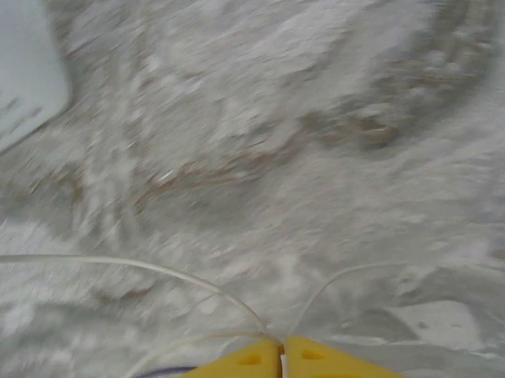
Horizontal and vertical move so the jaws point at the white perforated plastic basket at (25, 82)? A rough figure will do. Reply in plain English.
Move 14 cm left and 6 cm up to align with the white perforated plastic basket.

